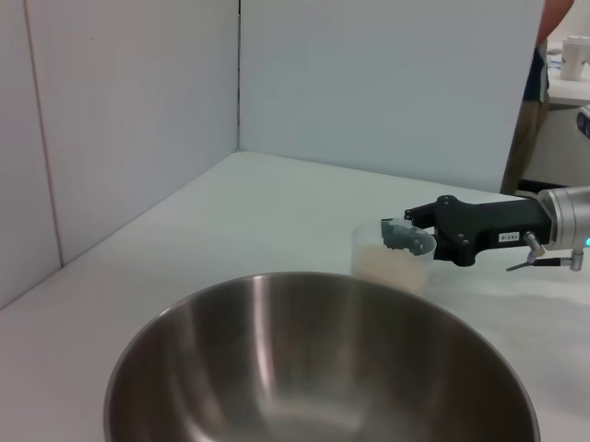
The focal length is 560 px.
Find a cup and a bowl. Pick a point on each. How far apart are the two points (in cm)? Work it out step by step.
Cup: at (398, 258), depth ≈ 48.5 cm
Bowl: at (279, 356), depth ≈ 40.0 cm
Difference in the image plane ≈ 12.0 cm
Depth difference = 48.5 - 40.0 = 8.5 cm
Distance = √(difference in the image plane² + depth difference²) = √(12.0² + 8.5²) = 14.7 cm
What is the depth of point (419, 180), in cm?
80.3
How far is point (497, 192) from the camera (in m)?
0.783
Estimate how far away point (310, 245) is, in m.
0.619
